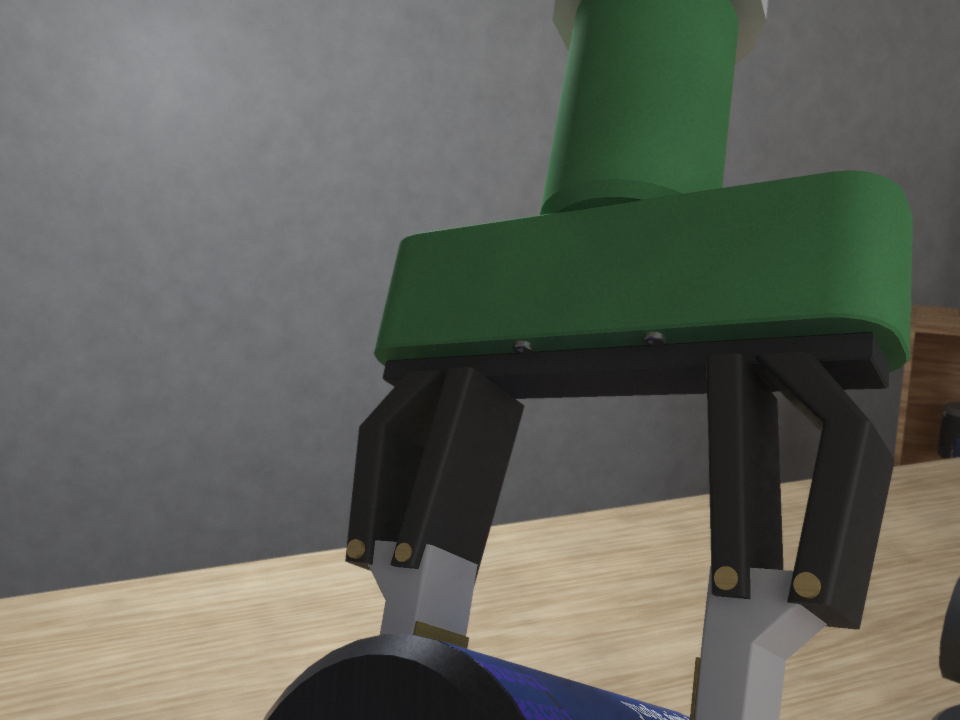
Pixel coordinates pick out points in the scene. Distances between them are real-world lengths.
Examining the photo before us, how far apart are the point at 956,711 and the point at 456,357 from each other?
1.750 feet

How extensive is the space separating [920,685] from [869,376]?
0.609 meters

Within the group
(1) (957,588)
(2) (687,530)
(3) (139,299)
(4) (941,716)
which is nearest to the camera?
(1) (957,588)

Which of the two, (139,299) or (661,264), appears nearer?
(661,264)

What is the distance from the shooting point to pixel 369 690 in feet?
0.521

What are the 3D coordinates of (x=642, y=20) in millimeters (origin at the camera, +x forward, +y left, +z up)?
(242, -41, 86)

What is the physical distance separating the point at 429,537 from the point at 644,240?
0.086 m

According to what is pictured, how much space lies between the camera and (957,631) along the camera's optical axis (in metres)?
0.557

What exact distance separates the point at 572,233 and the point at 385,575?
94 millimetres

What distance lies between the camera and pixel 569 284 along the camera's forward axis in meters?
0.227

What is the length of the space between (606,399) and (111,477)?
144.9cm

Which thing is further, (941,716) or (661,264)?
(941,716)

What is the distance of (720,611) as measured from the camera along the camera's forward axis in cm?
18.3

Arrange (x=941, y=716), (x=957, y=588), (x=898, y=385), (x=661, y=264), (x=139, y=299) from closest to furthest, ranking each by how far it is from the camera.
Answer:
(x=661, y=264) < (x=957, y=588) < (x=941, y=716) < (x=139, y=299) < (x=898, y=385)

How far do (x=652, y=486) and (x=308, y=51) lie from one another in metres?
1.696

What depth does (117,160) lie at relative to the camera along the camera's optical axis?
2343mm

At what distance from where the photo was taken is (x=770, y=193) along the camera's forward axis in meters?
0.208

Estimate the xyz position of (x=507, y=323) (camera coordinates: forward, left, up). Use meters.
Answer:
(0.232, -0.007, 0.009)

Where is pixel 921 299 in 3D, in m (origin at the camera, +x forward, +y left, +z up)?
(3.302, -1.527, 0.209)

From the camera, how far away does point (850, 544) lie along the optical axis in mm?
179

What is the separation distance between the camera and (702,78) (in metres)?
0.239

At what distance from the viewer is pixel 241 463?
2.623 metres

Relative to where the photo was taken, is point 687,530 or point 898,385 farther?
point 898,385
